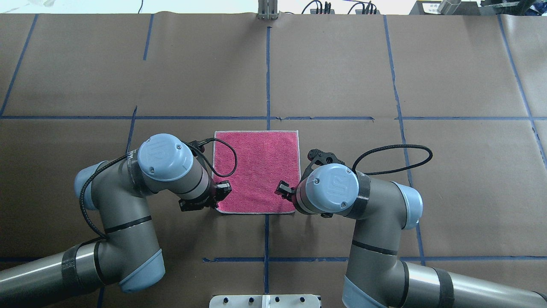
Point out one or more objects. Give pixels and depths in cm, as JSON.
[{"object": "aluminium frame post", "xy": [267, 10], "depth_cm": 99.2}]
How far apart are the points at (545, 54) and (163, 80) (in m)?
1.24
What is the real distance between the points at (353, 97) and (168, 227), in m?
0.66
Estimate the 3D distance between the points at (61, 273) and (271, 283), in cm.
44.2
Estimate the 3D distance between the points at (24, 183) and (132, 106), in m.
0.35
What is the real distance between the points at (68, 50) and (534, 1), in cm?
166.3
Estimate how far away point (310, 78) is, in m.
0.94
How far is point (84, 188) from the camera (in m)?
0.48
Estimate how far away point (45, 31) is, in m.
1.01
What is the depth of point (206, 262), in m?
0.75
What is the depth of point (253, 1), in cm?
120.4
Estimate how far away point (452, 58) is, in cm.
98.0
